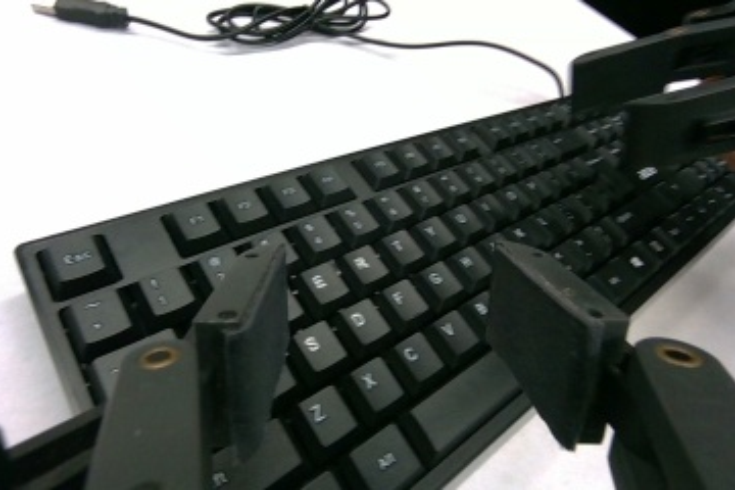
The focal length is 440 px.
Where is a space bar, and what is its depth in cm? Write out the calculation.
Location: (444, 419)
Endpoints: (443, 386), (477, 427)
Span in the image = sqrt((477 - 443)^2 + (427 - 386)^2) = 53 px
True span: about 1.6 cm
Distance = focal length * true span / span in the image = 440 * 1.6 / 53 = 13.3 cm
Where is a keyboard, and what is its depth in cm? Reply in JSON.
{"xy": [388, 217], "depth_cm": 18.2}
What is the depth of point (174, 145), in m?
0.204
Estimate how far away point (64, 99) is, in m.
0.202
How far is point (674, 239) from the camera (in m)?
0.236
